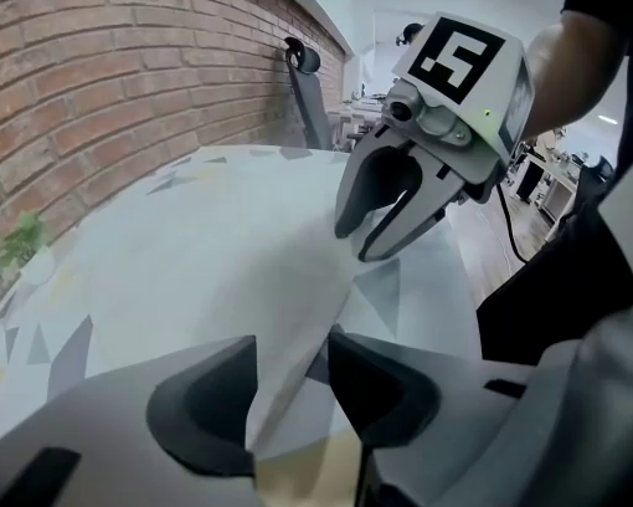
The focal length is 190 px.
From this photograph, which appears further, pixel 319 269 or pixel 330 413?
pixel 319 269

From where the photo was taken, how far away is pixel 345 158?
0.37 m

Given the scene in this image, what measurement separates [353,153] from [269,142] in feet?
2.71

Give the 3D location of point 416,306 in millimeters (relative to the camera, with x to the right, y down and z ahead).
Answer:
(81, 43, 142)

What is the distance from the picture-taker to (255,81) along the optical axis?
21.76 inches

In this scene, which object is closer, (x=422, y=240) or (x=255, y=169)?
(x=422, y=240)

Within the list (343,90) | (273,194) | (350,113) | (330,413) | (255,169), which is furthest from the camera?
(343,90)

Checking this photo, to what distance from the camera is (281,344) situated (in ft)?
0.38

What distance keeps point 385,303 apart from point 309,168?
0.904ft

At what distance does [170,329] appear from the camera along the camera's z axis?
0.367 ft

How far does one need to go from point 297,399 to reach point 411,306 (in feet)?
0.35

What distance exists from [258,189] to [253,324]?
0.21 m

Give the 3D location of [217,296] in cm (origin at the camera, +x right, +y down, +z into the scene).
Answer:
(-8.0, 3.6, 13.8)

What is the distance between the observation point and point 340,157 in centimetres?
37.5

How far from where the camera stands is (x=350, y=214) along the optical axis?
171 millimetres

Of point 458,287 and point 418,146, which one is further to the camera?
point 458,287

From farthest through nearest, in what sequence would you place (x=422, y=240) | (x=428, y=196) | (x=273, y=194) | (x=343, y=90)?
(x=343, y=90), (x=273, y=194), (x=422, y=240), (x=428, y=196)

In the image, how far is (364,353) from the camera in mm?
69

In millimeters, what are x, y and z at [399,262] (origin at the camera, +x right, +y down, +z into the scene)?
(79, 9, 174)

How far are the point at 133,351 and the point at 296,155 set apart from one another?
0.41 m

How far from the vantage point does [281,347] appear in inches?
4.56

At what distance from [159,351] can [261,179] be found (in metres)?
0.28

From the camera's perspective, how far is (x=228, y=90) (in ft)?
1.50
